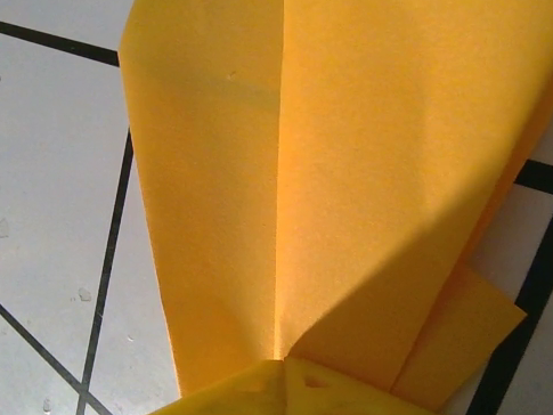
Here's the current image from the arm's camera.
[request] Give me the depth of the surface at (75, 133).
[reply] 13.6cm
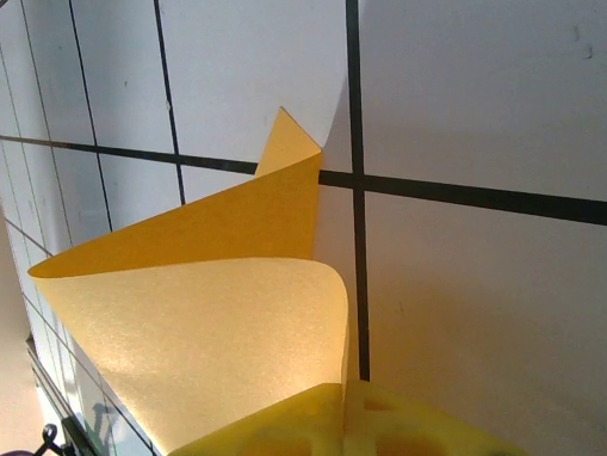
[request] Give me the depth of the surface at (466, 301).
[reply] 9.9cm
